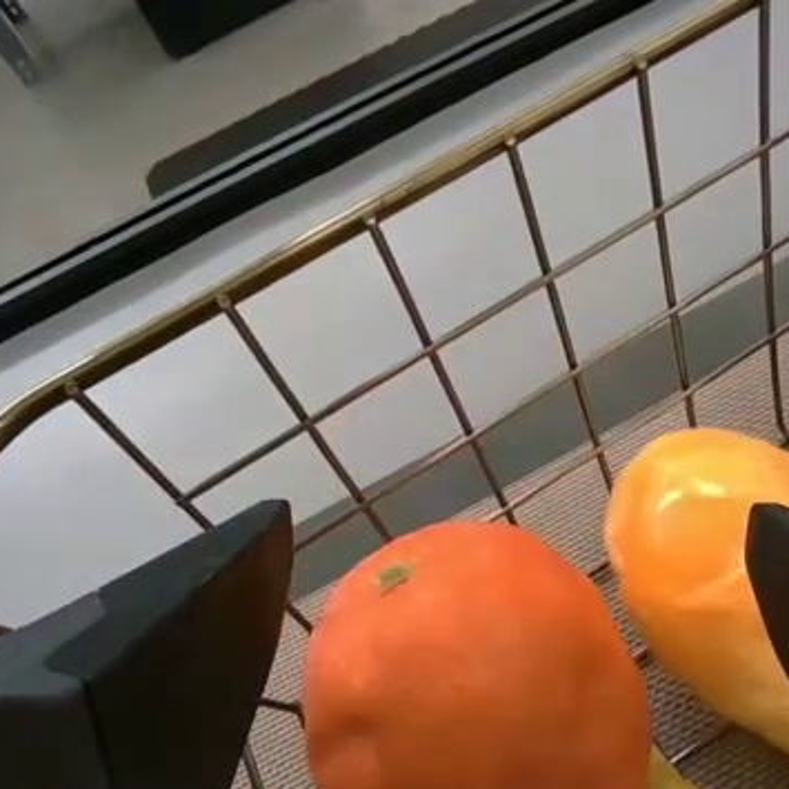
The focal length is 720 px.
[request] If the end effector should aim straight at the yellow-orange mango at 698,556, what in-plane move is needed in inches?
[reply] right by 1.4 / down by 0.8
[request] Is the gripper lined up with the orange at 474,665 to within 2 inches?
[reply] Yes.
[request] How far must the jaws travel forward to reach the level of the yellow-orange mango at 698,556 in inches?
[reply] 1.0
